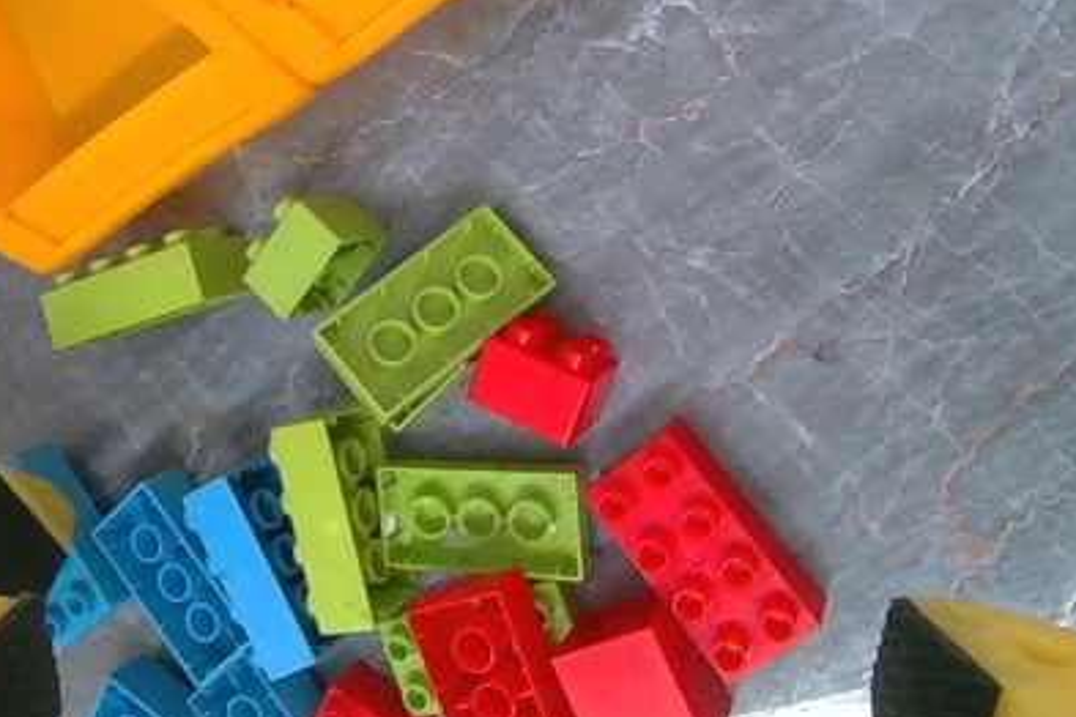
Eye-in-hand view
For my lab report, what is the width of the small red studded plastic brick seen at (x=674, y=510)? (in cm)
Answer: 3 cm
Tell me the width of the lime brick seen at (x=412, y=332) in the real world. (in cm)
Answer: 3 cm
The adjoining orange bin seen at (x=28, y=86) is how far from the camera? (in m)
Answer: 0.38 m
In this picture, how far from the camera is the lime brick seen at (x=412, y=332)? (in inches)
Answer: 12 in
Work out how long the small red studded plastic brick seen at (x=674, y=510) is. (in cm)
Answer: 6 cm
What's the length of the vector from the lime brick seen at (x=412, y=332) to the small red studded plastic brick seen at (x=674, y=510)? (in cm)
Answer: 9 cm
